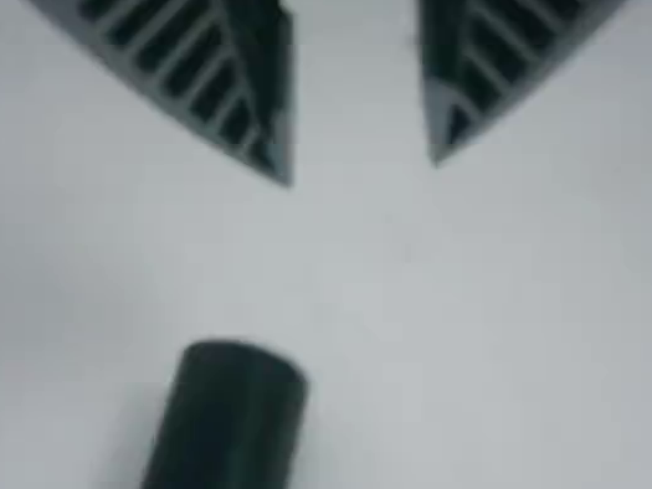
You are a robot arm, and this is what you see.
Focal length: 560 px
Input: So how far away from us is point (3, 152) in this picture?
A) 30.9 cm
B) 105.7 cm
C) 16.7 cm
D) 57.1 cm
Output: C
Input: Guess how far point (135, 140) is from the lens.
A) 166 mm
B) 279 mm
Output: A
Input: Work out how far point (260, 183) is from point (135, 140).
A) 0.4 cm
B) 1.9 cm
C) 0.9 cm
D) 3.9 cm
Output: D
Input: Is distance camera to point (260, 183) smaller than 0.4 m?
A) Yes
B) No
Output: A
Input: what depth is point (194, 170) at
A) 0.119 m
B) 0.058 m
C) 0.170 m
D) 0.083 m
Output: C
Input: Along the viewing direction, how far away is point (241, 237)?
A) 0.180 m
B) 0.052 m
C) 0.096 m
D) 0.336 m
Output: A
